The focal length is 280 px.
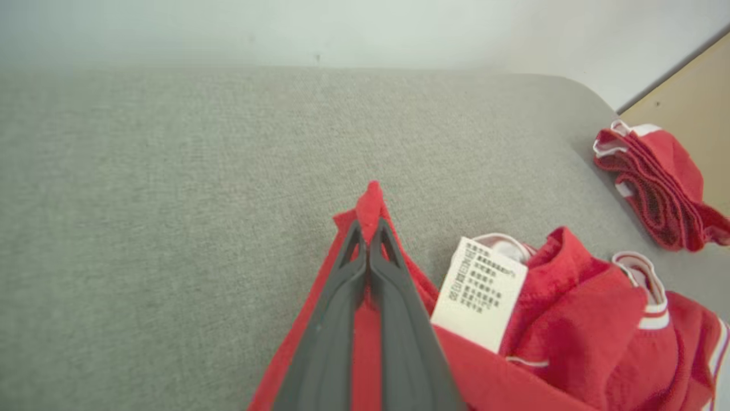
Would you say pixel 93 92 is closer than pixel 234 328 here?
No

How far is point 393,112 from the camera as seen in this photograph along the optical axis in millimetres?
230

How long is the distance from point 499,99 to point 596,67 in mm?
660

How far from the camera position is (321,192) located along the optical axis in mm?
163

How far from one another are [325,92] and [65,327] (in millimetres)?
198

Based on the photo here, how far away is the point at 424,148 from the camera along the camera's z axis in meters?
0.214

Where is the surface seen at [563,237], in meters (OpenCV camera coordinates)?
(0.109, 0.022, 0.149)

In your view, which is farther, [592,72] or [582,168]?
[592,72]

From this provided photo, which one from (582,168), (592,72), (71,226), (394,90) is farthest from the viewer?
(592,72)

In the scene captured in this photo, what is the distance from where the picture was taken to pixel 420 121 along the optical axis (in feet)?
0.766

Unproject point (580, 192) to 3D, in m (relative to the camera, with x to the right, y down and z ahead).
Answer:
(0.201, -0.003, 0.251)

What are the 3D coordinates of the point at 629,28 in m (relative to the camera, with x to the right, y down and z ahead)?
(0.626, -0.392, 0.611)

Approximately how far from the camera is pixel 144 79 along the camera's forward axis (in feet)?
0.582

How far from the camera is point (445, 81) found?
29.1 cm

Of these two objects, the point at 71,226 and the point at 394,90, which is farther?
the point at 394,90

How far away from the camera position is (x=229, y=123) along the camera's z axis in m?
0.174

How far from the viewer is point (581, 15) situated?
51.4 cm

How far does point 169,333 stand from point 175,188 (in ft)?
0.224

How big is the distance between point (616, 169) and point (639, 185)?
2.5 cm

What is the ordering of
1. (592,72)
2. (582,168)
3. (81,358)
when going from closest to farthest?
(81,358) → (582,168) → (592,72)

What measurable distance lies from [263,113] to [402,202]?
110 mm

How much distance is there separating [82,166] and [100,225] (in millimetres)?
37

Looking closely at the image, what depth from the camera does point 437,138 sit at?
226mm
